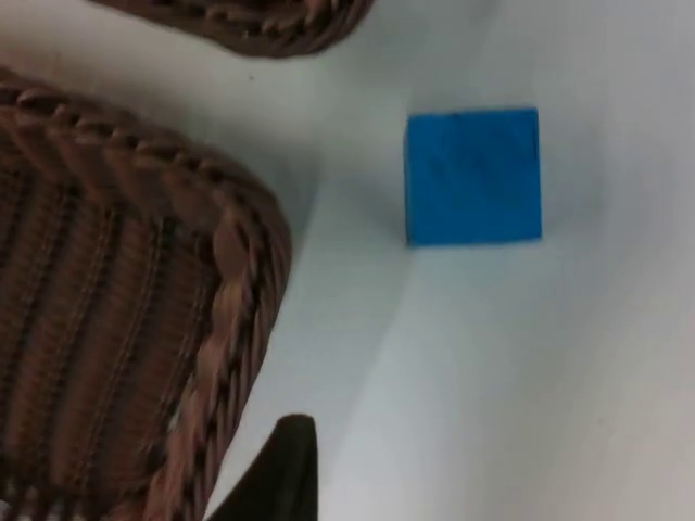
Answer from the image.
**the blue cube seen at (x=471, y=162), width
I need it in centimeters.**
The blue cube seen at (x=471, y=162): about 4.9 cm.

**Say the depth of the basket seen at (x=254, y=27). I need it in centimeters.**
Approximately 23.6 cm.

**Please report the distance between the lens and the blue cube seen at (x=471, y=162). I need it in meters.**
The camera is 0.249 m from the blue cube seen at (x=471, y=162).

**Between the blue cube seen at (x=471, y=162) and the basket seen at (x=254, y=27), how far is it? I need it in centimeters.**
9.3 cm

